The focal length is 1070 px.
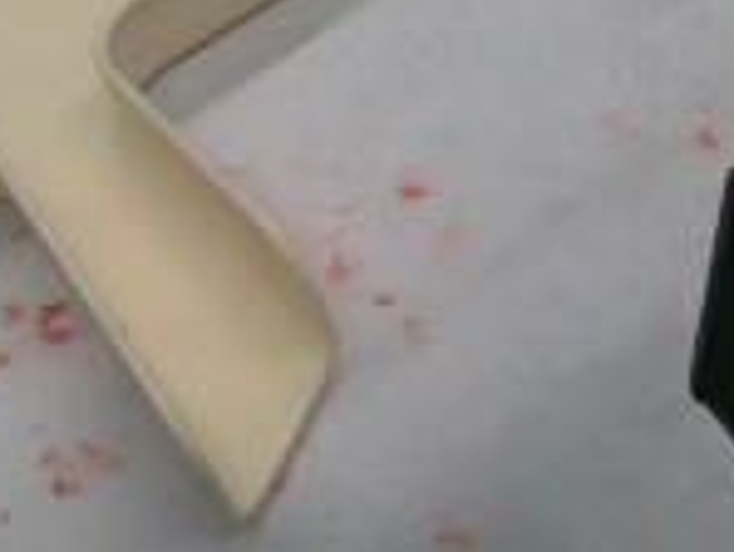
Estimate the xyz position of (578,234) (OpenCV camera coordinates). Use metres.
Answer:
(0.031, -0.006, 0.161)

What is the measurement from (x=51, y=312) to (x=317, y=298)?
46mm

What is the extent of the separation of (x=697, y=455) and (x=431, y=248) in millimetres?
48

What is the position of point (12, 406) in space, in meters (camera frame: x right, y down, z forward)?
(-0.054, 0.020, 0.157)

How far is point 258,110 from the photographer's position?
18.5 cm

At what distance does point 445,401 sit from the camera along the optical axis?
0.15 metres

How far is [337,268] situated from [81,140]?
0.06 meters

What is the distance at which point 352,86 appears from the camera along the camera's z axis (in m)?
0.18

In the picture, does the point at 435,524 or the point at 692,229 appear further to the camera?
the point at 692,229

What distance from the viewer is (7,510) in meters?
0.15

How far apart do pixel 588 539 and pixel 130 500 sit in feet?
0.20

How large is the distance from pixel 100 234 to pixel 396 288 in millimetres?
51

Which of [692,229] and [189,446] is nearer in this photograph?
[189,446]

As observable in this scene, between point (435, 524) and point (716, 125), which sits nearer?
point (435, 524)

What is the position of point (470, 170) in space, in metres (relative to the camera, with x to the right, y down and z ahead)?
(0.016, -0.017, 0.171)

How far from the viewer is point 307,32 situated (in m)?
0.20

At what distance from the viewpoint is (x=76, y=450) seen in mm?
151

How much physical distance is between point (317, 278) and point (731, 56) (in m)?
0.08

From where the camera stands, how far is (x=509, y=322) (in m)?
0.15

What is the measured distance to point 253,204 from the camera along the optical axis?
0.17 meters

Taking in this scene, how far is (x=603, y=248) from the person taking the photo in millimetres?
159
